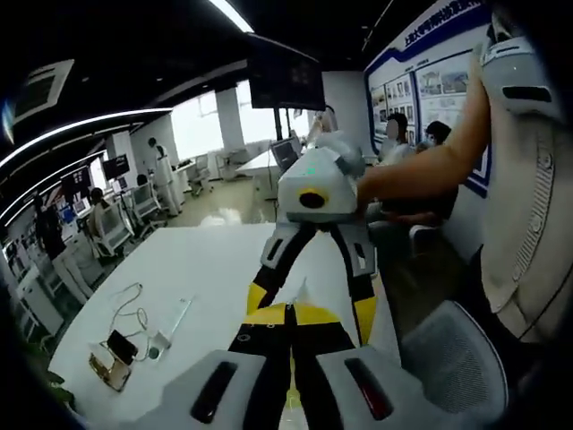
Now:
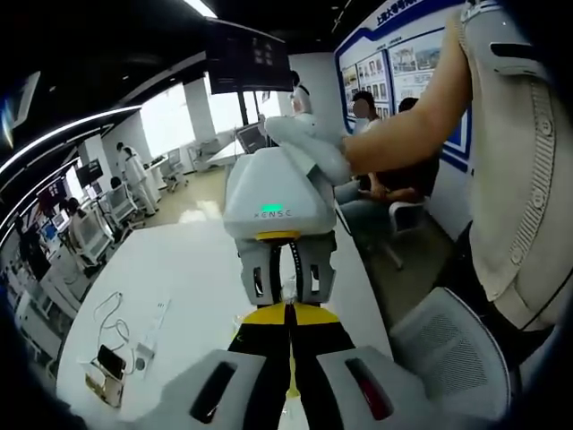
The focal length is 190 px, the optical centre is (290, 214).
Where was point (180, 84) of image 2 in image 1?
[212, 92]
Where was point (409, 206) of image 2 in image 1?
[428, 229]
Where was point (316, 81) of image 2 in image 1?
[345, 100]
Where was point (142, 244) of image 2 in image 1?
[166, 241]
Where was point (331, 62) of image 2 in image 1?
[361, 81]
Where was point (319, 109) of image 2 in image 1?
[346, 129]
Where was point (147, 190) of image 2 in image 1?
[172, 191]
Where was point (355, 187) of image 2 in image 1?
[378, 208]
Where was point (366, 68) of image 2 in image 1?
[394, 89]
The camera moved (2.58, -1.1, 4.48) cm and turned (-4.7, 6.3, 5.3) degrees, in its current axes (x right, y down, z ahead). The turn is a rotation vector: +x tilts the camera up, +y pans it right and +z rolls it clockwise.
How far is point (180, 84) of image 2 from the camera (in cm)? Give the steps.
Match in image 1: (212, 92)
Lens distortion: too large to triangulate
Estimated depth ≈ 349.2 cm
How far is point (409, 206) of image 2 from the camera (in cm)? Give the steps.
Match in image 1: (428, 229)
Lens distortion: too large to triangulate
Estimated depth ≈ 91.3 cm
